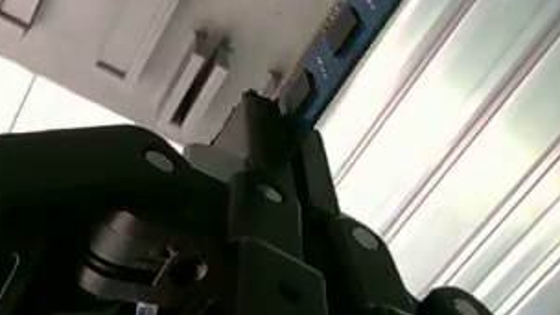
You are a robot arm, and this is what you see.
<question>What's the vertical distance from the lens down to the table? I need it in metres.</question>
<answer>The camera is 0.290m above the table.</answer>
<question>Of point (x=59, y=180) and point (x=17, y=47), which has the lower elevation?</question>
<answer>The one that's lower is point (x=17, y=47).</answer>
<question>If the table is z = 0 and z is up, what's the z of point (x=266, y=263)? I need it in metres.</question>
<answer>Measured up from the table, point (x=266, y=263) is at 0.209m.</answer>
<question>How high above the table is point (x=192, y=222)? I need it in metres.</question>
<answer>Point (x=192, y=222) is 0.193m above the table.</answer>
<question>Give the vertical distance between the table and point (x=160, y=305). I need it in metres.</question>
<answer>Relative to the table, the height of point (x=160, y=305) is 0.202m.</answer>
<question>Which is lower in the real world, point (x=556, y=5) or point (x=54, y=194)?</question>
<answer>Of point (x=556, y=5) and point (x=54, y=194), point (x=556, y=5) is lower.</answer>
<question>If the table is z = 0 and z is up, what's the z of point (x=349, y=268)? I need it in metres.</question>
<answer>Measured up from the table, point (x=349, y=268) is at 0.192m.</answer>
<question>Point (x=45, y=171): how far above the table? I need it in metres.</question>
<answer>Point (x=45, y=171) is 0.201m above the table.</answer>
